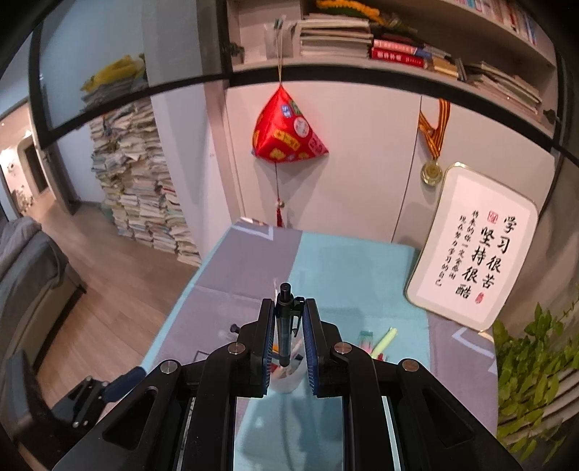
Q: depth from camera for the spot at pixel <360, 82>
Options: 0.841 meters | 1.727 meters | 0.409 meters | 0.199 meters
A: 0.409 meters
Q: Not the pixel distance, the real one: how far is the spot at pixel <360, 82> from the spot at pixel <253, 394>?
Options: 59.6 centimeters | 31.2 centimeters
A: 59.6 centimeters
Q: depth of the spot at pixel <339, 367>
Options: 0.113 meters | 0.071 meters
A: 0.071 meters
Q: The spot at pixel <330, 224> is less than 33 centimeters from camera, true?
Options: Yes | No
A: No
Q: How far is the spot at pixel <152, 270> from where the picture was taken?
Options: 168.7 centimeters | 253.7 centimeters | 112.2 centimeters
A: 112.2 centimeters
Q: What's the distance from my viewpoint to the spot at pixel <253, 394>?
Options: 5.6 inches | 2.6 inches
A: 2.6 inches
